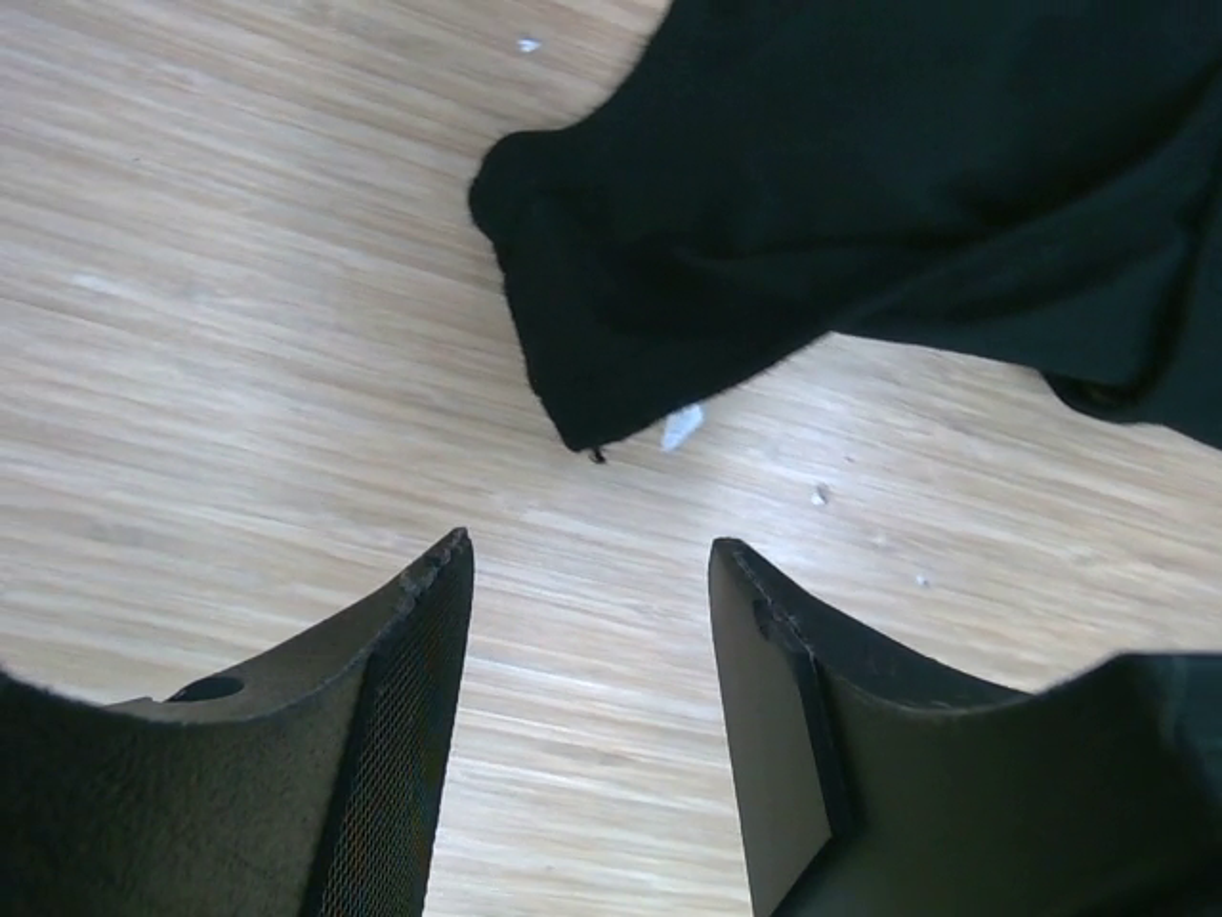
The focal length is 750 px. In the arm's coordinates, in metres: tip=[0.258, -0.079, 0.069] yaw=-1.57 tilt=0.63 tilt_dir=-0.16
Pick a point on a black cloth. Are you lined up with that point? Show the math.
Black cloth: at (969, 176)
Spot straight below the gripper: (572, 476)
Error right in the picture ~ 0.100 m
Error up in the picture ~ 0.078 m
Picture right, in the arm's axes = (cos(yaw), sin(yaw)) = (cos(-1.57), sin(-1.57)) = (0.001, -1.000)
Picture up, in the arm's axes = (-sin(yaw), cos(yaw)) = (1.000, 0.001)
Move = error right * picture right + error up * picture up = 0.100 * (0.001, -1.000) + 0.078 * (1.000, 0.001) = (0.078, -0.100) m
Goal = tip + move = (0.258, -0.079) + (0.078, -0.100) = (0.336, -0.179) m
Length of the move = sqrt(0.078**2 + (-0.100)**2) = 0.127 m
Lined up (within 0.02 m)? 0.127 >= 0.02, so no
